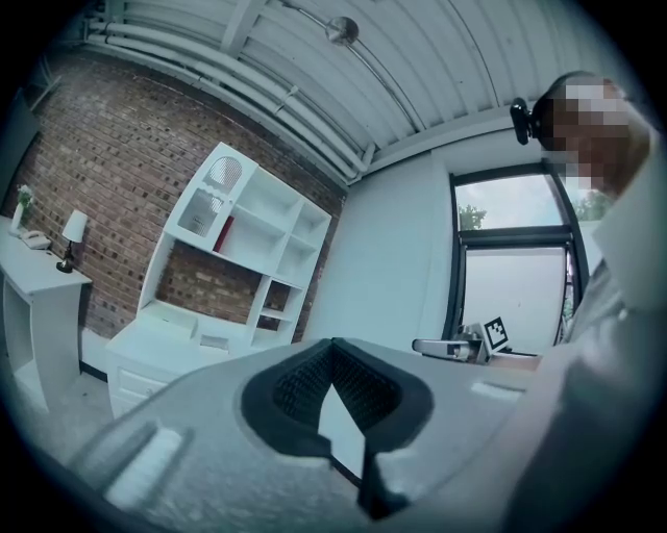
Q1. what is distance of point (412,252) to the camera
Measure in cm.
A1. 102.8 cm

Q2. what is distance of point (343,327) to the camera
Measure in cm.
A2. 120.4 cm

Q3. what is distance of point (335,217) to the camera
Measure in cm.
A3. 176.2 cm

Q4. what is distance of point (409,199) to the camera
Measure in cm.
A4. 120.0 cm

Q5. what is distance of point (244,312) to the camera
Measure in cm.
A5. 115.6 cm

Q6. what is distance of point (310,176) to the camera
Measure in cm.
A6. 152.8 cm

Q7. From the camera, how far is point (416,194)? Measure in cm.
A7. 116.2 cm

